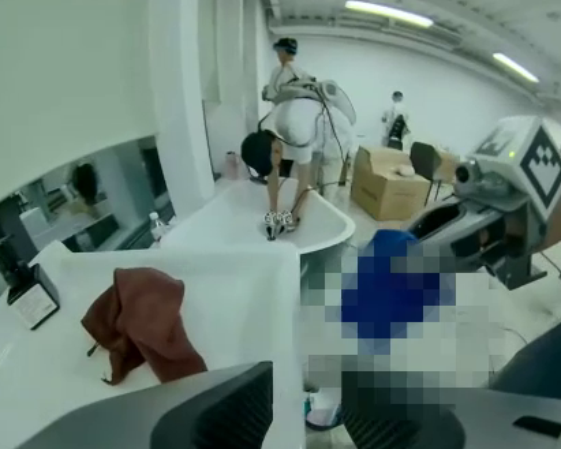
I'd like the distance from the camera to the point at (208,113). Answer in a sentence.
The point at (208,113) lies at roughly 1.78 meters from the camera.

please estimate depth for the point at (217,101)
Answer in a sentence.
From the viewpoint of this photo, the point at (217,101) is 1.68 meters away.

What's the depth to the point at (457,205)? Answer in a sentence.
The z-distance from the camera to the point at (457,205) is 0.17 meters.

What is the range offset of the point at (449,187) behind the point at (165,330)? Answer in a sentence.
Behind the point at (165,330), at a greater camera distance, sits the point at (449,187), by 2.87 meters.

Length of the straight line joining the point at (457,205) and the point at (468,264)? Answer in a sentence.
Going straight from the point at (457,205) to the point at (468,264) covers 0.06 meters.

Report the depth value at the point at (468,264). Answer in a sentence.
The point at (468,264) appears at a camera distance of 0.14 meters.

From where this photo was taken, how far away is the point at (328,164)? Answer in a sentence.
Measured from the camera, the point at (328,164) is 1.37 meters away.

